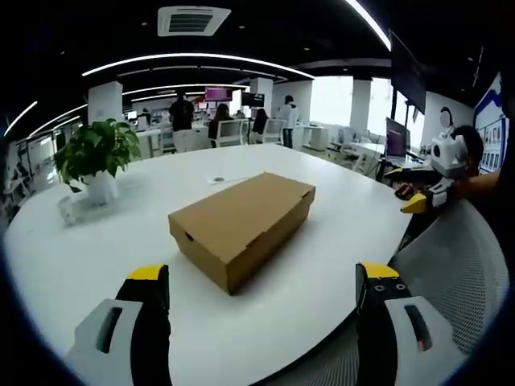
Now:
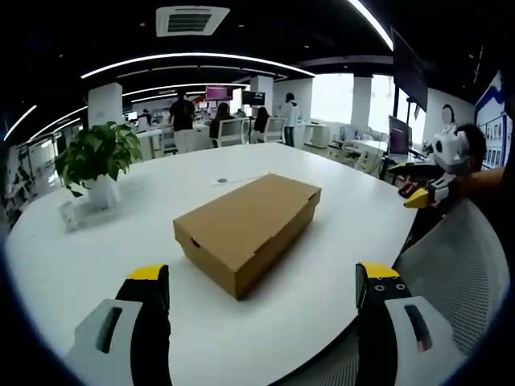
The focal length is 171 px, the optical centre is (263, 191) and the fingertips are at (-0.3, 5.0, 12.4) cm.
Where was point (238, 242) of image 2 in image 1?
[231, 237]
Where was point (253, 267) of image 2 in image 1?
[247, 260]
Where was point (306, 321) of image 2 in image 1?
[299, 317]
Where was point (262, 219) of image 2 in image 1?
[256, 214]
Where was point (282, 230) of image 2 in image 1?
[275, 226]
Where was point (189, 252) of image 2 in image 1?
[183, 246]
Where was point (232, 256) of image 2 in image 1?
[225, 250]
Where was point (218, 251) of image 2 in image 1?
[211, 244]
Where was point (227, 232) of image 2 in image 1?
[220, 226]
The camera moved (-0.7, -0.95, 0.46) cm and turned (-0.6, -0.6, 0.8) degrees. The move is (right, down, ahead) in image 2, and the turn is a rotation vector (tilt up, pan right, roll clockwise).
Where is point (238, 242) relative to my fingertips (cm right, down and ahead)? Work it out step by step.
In image 1: (231, 237)
Lens distortion: small
Without the rotation = (231, 237) rotated by (0.6, 0.6, -0.8) degrees = (234, 235)
Parallax in y = 235 - 242 = -7 px, too small to triangulate
Estimated depth ~ 23.2 cm
Right of the camera ~ -3.4 cm
Down from the camera ~ 7.3 cm
From the fingertips = (right, down, depth) - fingertips = (-3.4, 7.3, 23.2) - (-0.3, 5.0, 12.4) = (-3.1, 2.3, 10.8) cm
Between the fingers? no
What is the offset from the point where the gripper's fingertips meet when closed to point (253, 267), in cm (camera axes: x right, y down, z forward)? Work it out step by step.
In image 1: (247, 260)
Lens distortion: small
Without the rotation = (247, 260) rotated by (0.6, 0.6, -0.8) degrees = (250, 258)
Parallax in y = 258 - 267 = -9 px, too small to triangulate
Estimated depth ~ 22.8 cm
Right of the camera ~ -1.3 cm
Down from the camera ~ 10.9 cm
From the fingertips = (right, down, depth) - fingertips = (-1.3, 10.9, 22.8) - (-0.3, 5.0, 12.4) = (-1.0, 5.9, 10.4) cm
Between the fingers? no
